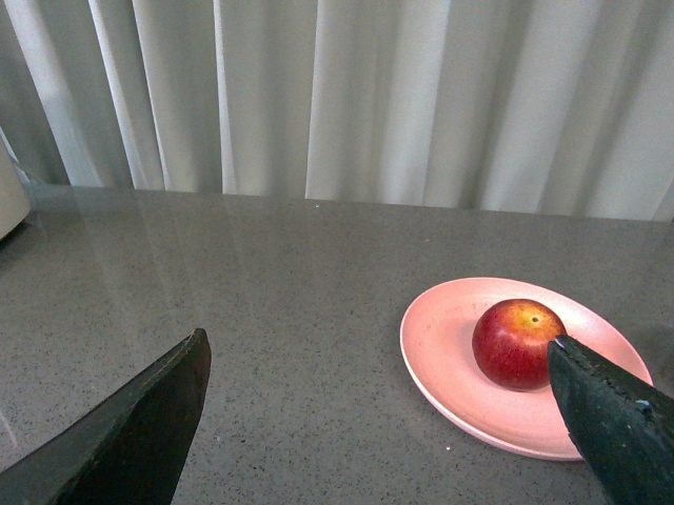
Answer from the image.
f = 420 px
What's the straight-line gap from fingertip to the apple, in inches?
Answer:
11.5 in
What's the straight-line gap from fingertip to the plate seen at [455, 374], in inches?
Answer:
12.9 in
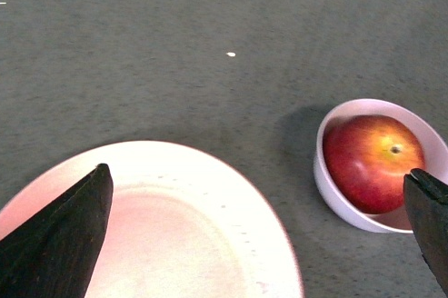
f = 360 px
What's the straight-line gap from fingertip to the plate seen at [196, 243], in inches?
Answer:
7.9 in
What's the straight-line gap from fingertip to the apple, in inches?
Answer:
8.4 in
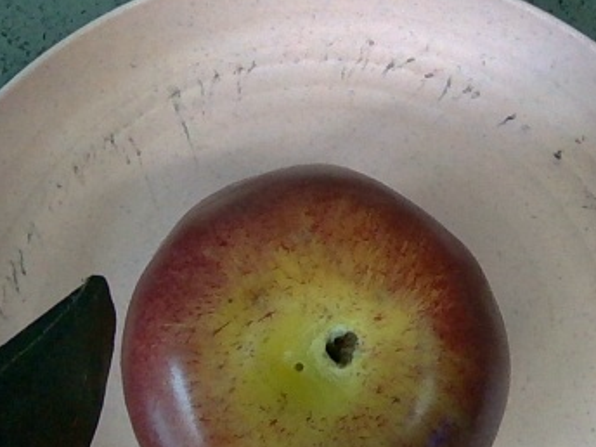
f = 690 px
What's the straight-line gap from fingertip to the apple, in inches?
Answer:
0.8 in
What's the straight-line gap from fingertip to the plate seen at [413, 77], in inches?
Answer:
5.1 in
